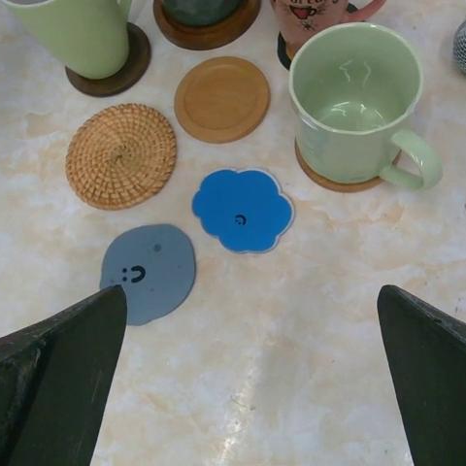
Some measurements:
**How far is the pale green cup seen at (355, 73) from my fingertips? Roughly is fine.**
About 23 cm from the pale green cup seen at (355, 73).

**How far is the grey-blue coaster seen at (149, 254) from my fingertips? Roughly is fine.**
About 23 cm from the grey-blue coaster seen at (149, 254).

